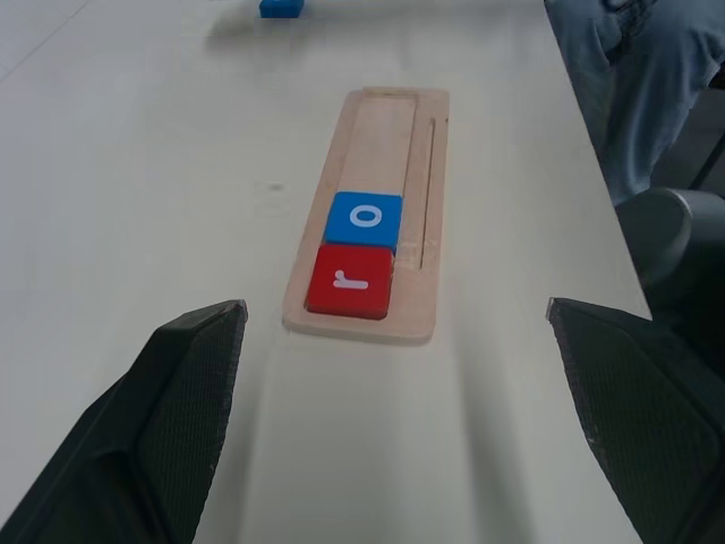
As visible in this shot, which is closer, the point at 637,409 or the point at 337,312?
the point at 637,409

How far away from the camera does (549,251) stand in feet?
0.589

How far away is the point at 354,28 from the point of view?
300mm

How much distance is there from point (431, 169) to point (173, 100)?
0.157 meters

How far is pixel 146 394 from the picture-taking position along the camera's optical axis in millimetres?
64

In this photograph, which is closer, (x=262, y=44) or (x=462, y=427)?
(x=462, y=427)

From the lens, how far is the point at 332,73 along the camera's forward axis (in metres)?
0.264

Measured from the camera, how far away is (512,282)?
6.67 inches

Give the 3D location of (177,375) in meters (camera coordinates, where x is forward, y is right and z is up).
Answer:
(0.068, -0.029, -0.016)

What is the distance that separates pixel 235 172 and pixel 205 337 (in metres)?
0.148

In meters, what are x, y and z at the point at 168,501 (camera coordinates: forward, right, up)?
(0.064, -0.028, -0.033)

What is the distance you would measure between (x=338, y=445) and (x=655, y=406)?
9.0 cm

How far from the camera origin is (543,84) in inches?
10.04

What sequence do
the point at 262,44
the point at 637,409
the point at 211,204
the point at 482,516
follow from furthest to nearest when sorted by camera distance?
the point at 262,44, the point at 211,204, the point at 482,516, the point at 637,409

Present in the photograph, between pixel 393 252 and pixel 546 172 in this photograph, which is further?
pixel 546 172

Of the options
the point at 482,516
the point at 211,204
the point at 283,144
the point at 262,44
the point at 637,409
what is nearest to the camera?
the point at 637,409

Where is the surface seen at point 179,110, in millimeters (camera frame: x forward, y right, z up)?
(245, -102, 91)

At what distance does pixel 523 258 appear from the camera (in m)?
0.177

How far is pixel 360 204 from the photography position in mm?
181

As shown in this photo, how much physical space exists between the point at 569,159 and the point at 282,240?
144 mm

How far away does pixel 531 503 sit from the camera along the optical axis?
12.3cm

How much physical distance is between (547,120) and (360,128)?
10.0cm

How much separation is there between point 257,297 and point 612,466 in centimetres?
12.4
